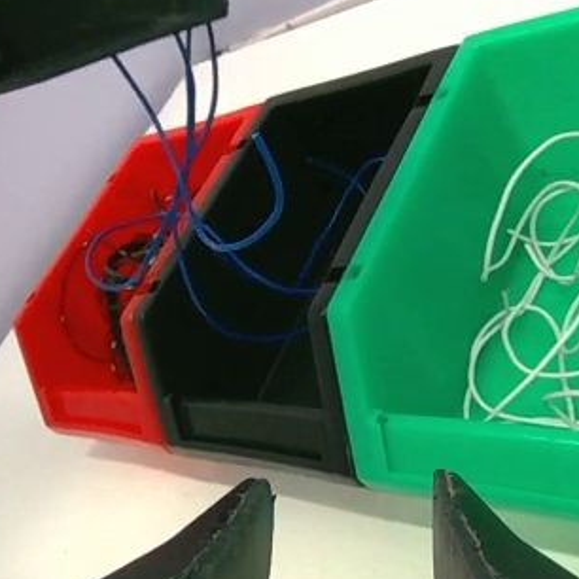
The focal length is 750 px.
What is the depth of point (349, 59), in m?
0.536
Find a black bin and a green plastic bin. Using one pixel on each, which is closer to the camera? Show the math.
Black bin: pixel (349, 118), depth ≈ 35.6 cm
Green plastic bin: pixel (413, 303), depth ≈ 27.3 cm
Depths: 27.3 < 35.6
Answer: green plastic bin
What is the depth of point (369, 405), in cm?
25.7
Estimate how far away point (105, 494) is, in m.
0.408
